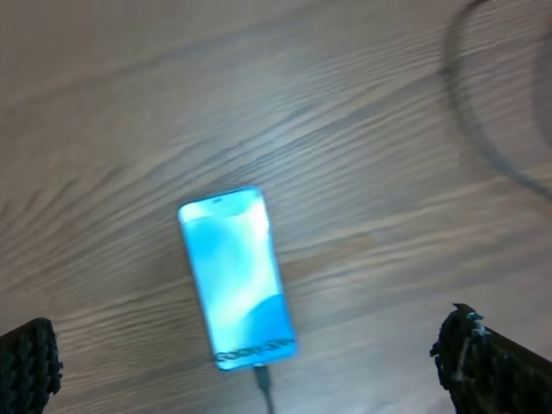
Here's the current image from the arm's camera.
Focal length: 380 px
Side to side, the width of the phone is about 7.5 centimeters.
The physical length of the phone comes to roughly 15.8 centimeters.
